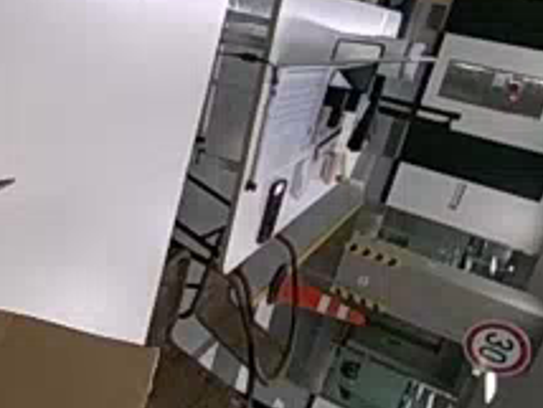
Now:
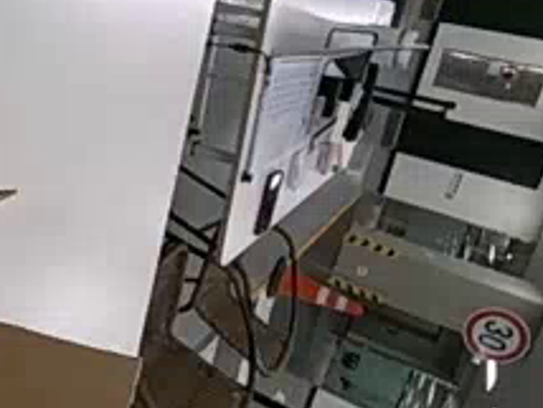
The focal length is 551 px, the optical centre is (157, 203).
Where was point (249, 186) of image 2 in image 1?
[253, 194]
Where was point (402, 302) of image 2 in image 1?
[402, 312]
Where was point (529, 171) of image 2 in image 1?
[532, 183]
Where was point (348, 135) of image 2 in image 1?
[353, 145]
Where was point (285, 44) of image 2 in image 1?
[292, 54]
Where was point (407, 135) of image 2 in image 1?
[410, 145]
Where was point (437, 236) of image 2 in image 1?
[440, 247]
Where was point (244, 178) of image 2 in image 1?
[249, 187]
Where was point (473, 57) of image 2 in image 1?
[478, 68]
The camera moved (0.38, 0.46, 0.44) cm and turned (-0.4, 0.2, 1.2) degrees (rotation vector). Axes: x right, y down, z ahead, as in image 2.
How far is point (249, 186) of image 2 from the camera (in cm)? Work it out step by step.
In image 1: (253, 194)
Lens distortion: small
Corrected for the turn = (253, 194) rotated by (0.4, -0.2, -1.2) degrees = (251, 188)
Parallax in x = 251 − 249 = 2 px, too small to triangulate
Depth ≈ 116.5 cm
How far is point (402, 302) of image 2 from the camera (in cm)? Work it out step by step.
In image 1: (402, 312)
Lens distortion: small
Corrected for the turn = (402, 312) rotated by (0.4, -0.2, -1.2) degrees = (402, 303)
Parallax in y = 303 − 302 = 1 px, too small to triangulate
Depth ≈ 766.3 cm
